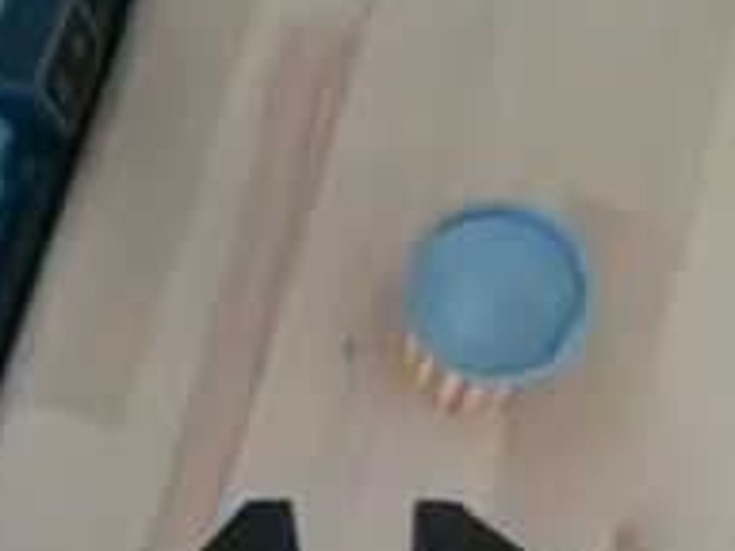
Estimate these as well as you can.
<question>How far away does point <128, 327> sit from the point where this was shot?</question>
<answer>Maybe 48.0 centimetres.</answer>
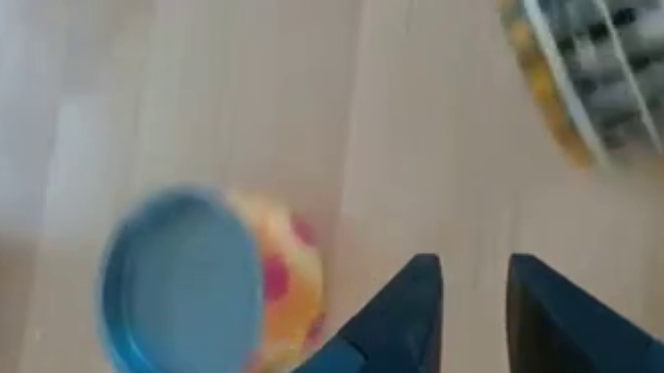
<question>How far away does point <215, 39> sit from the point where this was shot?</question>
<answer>Maybe 24.7 centimetres.</answer>
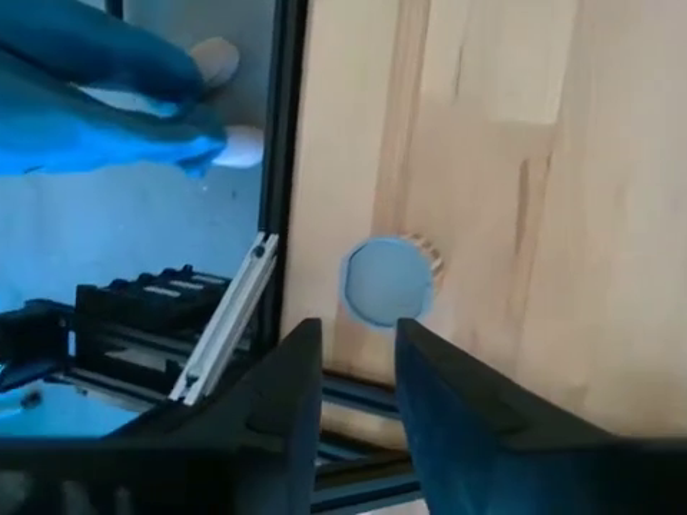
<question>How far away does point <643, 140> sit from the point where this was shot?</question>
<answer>Maybe 30.0 centimetres.</answer>
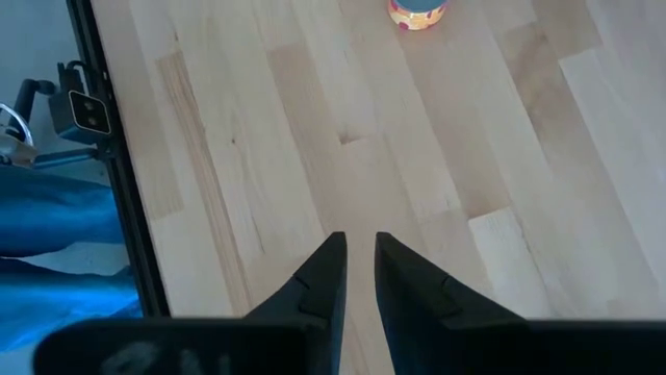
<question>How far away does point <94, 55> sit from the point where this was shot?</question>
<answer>Maybe 40.2 centimetres.</answer>
